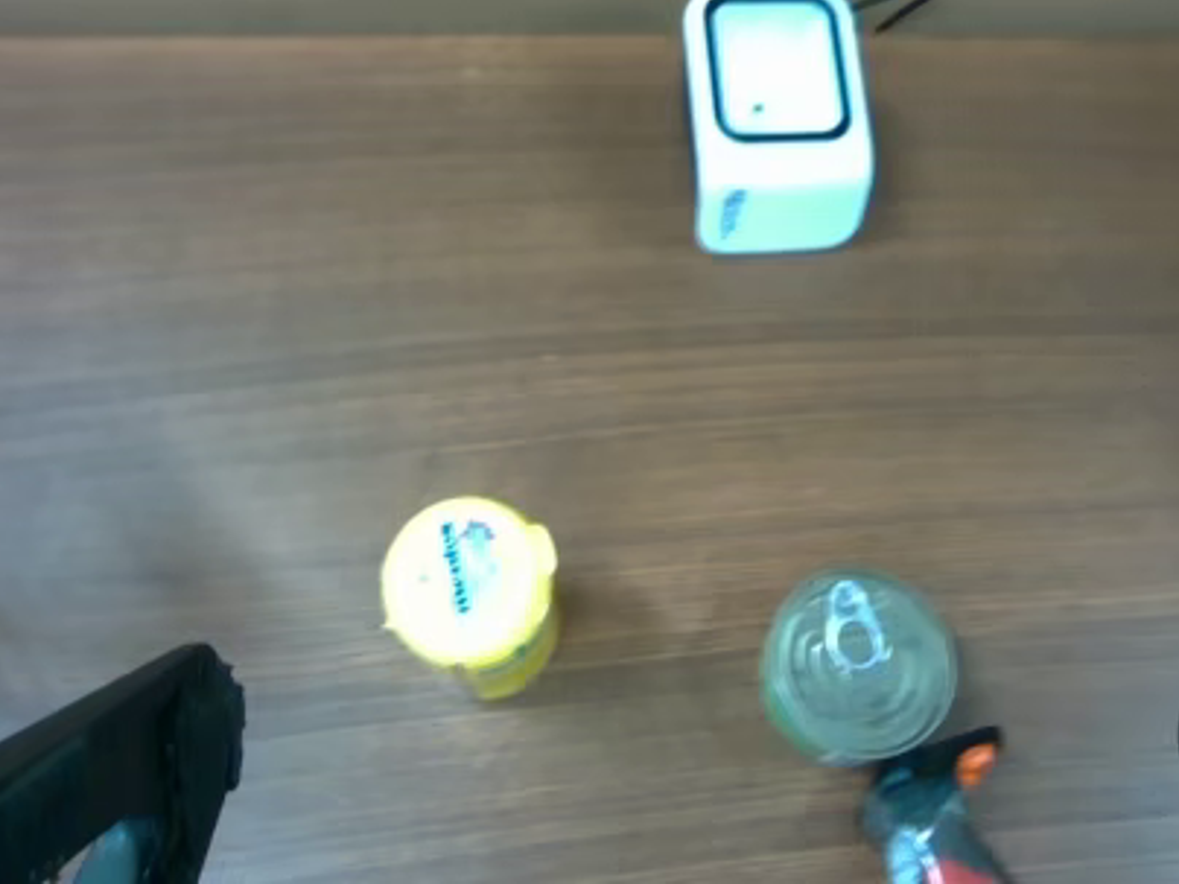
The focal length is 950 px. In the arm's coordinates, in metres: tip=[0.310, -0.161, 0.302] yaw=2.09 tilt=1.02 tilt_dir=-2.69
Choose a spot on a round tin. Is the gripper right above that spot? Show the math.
Round tin: pixel (856, 666)
Spot straight below the gripper: (621, 881)
Error right in the image ≈ 0.089 m
Error up in the image ≈ 0.076 m
Image right, in the arm's axes = (cos(yaw), sin(yaw)) = (cos(2.09), sin(2.09)) = (-0.496, 0.868)
Image up, in the arm's axes = (-sin(yaw), cos(yaw)) = (-0.868, -0.496)
Move = error right × image right + error up × image up = 0.089 × (-0.496, 0.868) + 0.076 × (-0.868, -0.496) = (-0.110, 0.040) m
New position = tip + move = (0.310, -0.161) + (-0.110, 0.040) = (0.200, -0.121) m
Distance to move = √((-0.110)² + 0.040²) = 0.117 m
Lined up (within 0.02 m)? 0.117 ≥ 0.02, so no
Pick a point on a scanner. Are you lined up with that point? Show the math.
Scanner: pixel (777, 112)
Spot straight below the gripper: (621, 881)
Error right in the image ≈ 0.058 m
Error up in the image ≈ 0.339 m
Image right, in the arm's axes = (cos(yaw), sin(yaw)) = (cos(2.09), sin(2.09)) = (-0.496, 0.868)
Image up, in the arm's axes = (-sin(yaw), cos(yaw)) = (-0.868, -0.496)
Move = error right × image right + error up × image up = 0.058 × (-0.496, 0.868) + 0.339 × (-0.868, -0.496) = (-0.323, -0.118) m
New position = tip + move = (0.310, -0.161) + (-0.323, -0.118) = (-0.013, -0.279) m
Distance to move = √((-0.323)² + (-0.118)²) = 0.344 m
Lined up (within 0.02 m)? 0.344 ≥ 0.02, so no
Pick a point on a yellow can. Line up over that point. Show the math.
Yellow can: pixel (471, 599)
Spot straight below the gripper: (621, 881)
Error right in the image ≈ -0.057 m
Error up in the image ≈ 0.078 m
Image right, in the arm's axes = (cos(yaw), sin(yaw)) = (cos(2.09), sin(2.09)) = (-0.496, 0.868)
Image up, in the arm's axes = (-sin(yaw), cos(yaw)) = (-0.868, -0.496)
Move = error right × image right + error up × image up = -0.057 × (-0.496, 0.868) + 0.078 × (-0.868, -0.496) = (-0.039, -0.088) m
New position = tip + move = (0.310, -0.161) + (-0.039, -0.088) = (0.271, -0.249) m
Distance to move = √((-0.039)² + (-0.088)²) = 0.096 m
Lined up before the move (within 0.02 m)? 0.096 ≥ 0.02, so no
